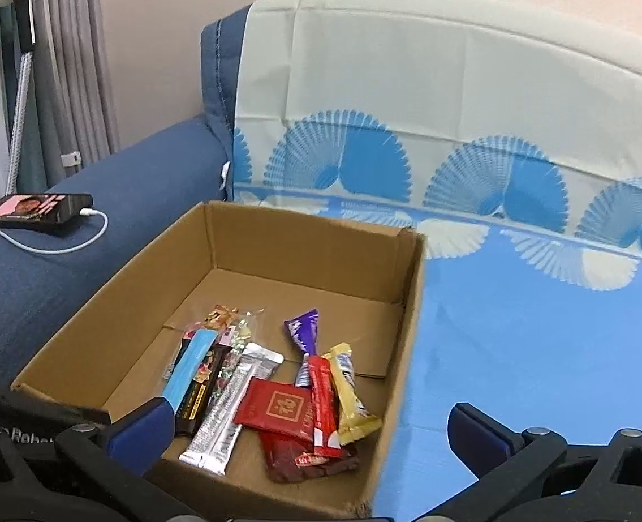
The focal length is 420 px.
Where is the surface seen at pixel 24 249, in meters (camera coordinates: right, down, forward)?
(-0.331, -0.021, 0.390)

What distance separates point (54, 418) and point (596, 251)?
0.832 metres

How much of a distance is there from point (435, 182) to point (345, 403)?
1.672 ft

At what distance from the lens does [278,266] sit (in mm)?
555

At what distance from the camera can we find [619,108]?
0.603 meters

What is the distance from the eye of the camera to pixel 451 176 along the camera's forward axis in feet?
2.415

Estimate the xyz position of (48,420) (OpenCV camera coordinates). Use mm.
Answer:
(-97, 55, 121)

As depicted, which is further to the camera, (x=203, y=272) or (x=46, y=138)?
(x=46, y=138)

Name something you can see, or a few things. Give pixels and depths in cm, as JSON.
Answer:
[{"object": "light blue bar", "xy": [191, 367], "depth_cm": 38.4}, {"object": "phone", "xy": [35, 207], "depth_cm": 44.4}, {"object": "open cardboard box", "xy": [292, 241], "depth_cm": 53.0}, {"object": "red stick", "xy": [323, 406], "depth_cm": 35.9}]

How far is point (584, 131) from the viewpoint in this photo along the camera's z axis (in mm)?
639

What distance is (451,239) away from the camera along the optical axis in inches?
28.10

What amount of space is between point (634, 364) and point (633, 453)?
0.530 metres

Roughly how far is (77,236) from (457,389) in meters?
0.469

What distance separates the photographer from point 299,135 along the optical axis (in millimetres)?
775

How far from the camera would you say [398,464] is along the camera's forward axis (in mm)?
362

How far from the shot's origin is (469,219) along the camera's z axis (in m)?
0.750

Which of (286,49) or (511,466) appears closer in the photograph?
(511,466)

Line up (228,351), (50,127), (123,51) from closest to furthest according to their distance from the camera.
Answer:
(228,351)
(50,127)
(123,51)
